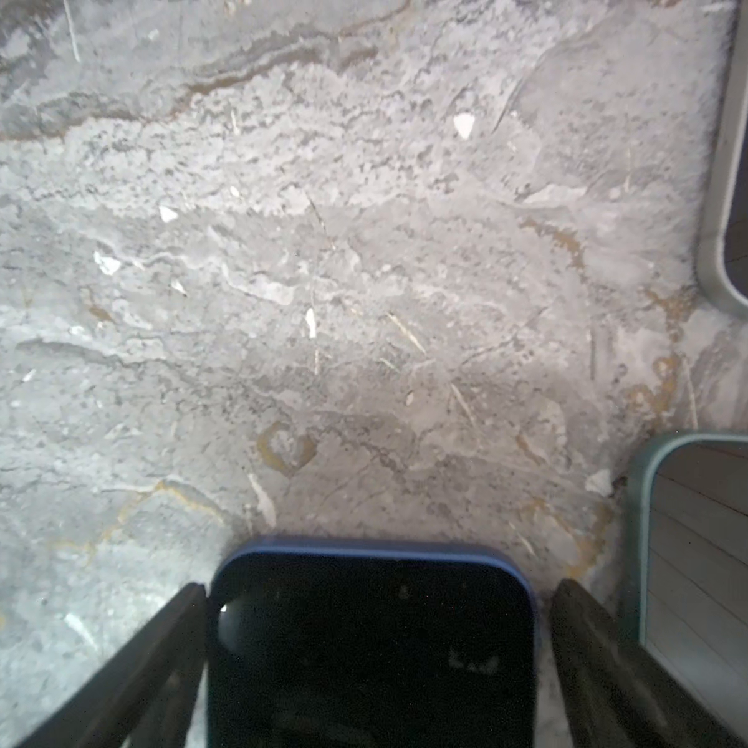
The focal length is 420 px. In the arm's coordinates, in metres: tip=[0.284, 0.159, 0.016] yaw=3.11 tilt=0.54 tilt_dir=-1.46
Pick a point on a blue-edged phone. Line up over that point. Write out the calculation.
Blue-edged phone: at (369, 647)
Going straight down, the gripper lands at: (373, 605)
Gap right in the picture ≈ -0.001 m
Gap up in the picture ≈ -0.007 m
Picture right, in the arm's axes = (cos(yaw), sin(yaw)) = (cos(3.11), sin(3.11)) = (-1.000, 0.032)
Picture up, in the arm's axes = (-sin(yaw), cos(yaw)) = (-0.032, -1.000)
Move = gap right * picture right + gap up * picture up = -0.001 * (-1.000, 0.032) + (-0.007) * (-0.032, -1.000) = (0.001, 0.007) m
New position = tip + move = (0.284, 0.159) + (0.001, 0.007) = (0.285, 0.166) m
Length of the move = sqrt(0.001^2 + 0.007^2) = 0.007 m
Already lined up (within 0.02 m)? 0.007 < 0.02, so yes
